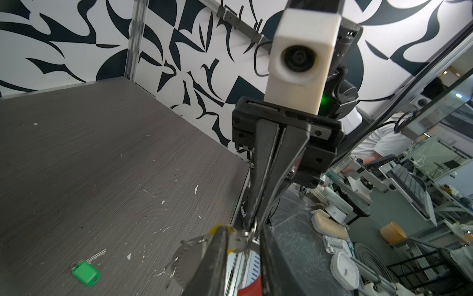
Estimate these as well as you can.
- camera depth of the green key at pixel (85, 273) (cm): 31.1
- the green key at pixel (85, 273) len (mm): 50
